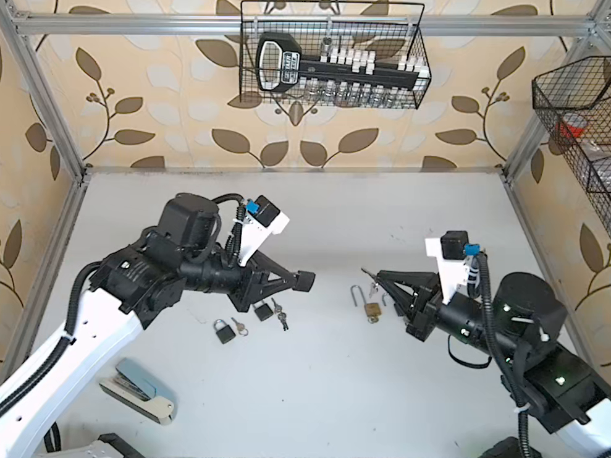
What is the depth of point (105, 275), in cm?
49.8
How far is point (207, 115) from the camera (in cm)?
113.8
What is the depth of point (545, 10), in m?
0.927
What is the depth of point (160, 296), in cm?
50.0
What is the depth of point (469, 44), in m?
0.984
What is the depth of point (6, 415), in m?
0.410
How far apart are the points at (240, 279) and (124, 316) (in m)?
0.173
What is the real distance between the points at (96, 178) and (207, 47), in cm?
49.8
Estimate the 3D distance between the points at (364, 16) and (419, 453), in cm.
83.9
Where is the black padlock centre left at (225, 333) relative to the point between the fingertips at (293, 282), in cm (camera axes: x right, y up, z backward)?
-12.4, -14.3, -26.4
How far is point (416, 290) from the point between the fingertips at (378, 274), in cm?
6.8
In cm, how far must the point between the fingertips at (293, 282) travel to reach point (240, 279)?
10.4
